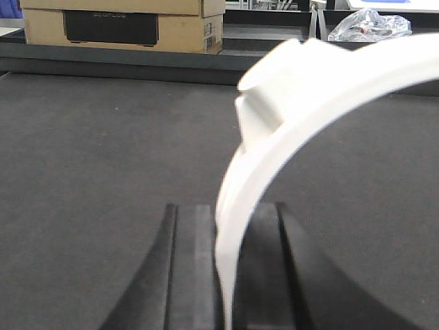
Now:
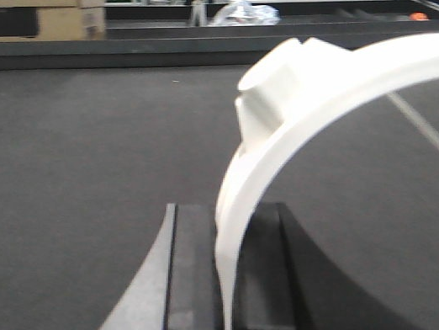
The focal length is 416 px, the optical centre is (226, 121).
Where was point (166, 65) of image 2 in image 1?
hidden
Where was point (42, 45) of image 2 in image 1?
[160, 55]
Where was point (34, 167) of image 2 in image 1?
[148, 207]
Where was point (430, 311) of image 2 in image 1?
out of view
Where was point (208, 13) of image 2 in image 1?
[326, 20]
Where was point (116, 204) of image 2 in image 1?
hidden
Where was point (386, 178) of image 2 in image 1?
out of view
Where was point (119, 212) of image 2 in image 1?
hidden
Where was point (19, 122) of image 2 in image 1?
[133, 144]
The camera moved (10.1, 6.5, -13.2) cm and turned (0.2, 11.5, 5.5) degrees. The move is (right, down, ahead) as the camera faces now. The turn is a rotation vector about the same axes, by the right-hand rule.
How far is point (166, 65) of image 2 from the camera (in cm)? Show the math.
Same point in image 1: hidden, so can't triangulate
Estimated depth: about 110.7 cm
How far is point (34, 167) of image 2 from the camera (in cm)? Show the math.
Same point in image 1: (148, 207)
Lens distortion: small
Without the rotation = (148, 207) rotated by (-0.2, -11.5, -5.5) degrees = (66, 225)
Parallax in y = 225 - 167 = 58 px
Pixels from centre = 225 - 121 = 104 px
Depth = (focal length * move down - pixels from centre * move ahead) / parallax = (416 * 6.5 - 104 * (-13.2)) / 58 = (2704 - (-1372.8)) / 58 = 4076.8 / 58 = 70.3 cm
